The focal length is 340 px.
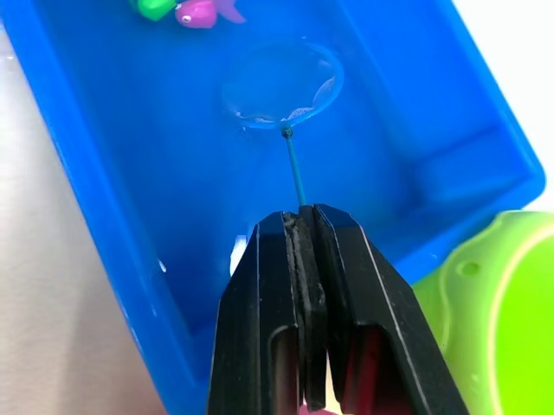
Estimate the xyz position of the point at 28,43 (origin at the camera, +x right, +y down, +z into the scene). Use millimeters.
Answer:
(-78, -50, 106)

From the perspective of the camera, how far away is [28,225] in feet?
0.53

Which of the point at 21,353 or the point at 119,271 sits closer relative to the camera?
the point at 119,271

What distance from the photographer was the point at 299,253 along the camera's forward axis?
7.4 cm

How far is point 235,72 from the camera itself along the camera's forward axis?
0.19 meters

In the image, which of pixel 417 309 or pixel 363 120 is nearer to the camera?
pixel 417 309

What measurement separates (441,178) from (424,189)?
12 mm

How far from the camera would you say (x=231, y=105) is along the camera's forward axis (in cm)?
18.6

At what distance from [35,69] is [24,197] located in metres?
0.09

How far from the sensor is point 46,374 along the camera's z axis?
0.15 m

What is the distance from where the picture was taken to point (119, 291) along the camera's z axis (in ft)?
0.32

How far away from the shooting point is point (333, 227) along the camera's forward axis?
0.239ft

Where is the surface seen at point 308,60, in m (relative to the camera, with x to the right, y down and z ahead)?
(0.016, -0.082, 0.198)

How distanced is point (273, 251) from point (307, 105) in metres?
0.14

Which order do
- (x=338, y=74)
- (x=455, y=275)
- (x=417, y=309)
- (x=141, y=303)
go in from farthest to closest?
(x=338, y=74) > (x=455, y=275) > (x=141, y=303) > (x=417, y=309)

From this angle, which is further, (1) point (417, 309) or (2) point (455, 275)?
(2) point (455, 275)

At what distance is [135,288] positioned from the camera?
0.10m

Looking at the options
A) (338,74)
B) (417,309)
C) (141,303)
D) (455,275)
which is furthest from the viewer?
(338,74)

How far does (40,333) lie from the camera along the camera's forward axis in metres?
0.15

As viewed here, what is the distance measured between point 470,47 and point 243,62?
0.391 feet

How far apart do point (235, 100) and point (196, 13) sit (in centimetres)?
4.9

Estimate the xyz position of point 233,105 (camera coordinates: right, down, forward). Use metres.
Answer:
(-0.025, -0.053, 0.186)
